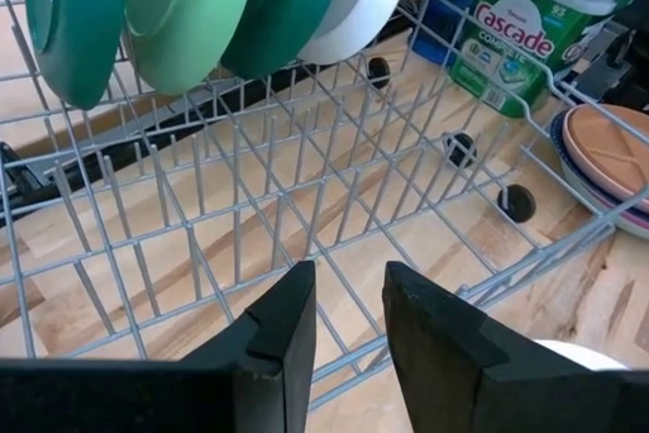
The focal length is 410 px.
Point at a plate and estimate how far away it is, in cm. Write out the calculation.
Position in the image: (176, 55)
Endpoints: (172, 3), (223, 54)
Apparent size = √((223 - 172)² + (54 - 3)²) = 72 px
Actual size ≈ 6.3 cm
Depth = focal length · actual size / apparent size = 410 · 6.3 / 72 = 35.9 cm
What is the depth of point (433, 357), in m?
0.070
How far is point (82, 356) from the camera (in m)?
0.316
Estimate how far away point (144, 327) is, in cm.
33.6
